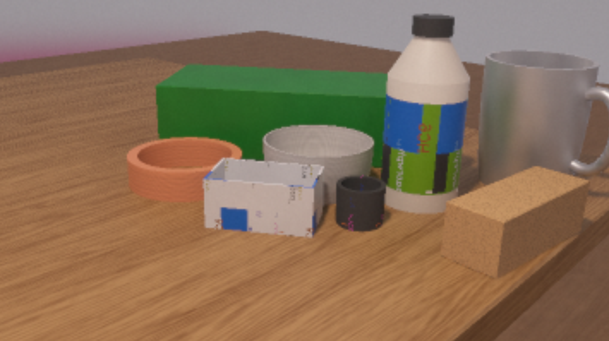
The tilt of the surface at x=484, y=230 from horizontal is 90 degrees.
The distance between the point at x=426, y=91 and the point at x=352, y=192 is 9 cm.
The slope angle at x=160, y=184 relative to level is 90 degrees.
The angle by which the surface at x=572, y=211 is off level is 90 degrees.
